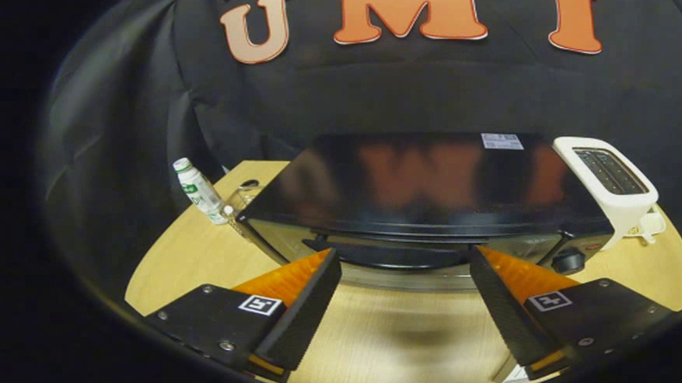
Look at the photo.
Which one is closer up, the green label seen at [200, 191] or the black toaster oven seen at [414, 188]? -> the black toaster oven
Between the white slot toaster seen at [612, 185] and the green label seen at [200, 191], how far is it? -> approx. 77.1 cm
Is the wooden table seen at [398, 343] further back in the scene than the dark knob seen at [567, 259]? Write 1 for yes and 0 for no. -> 1
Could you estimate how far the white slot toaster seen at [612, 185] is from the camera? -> approx. 20.6 cm
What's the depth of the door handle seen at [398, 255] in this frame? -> approx. 19.8 cm
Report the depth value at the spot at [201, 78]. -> approx. 84.1 cm
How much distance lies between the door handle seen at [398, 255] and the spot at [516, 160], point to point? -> approx. 19.2 cm
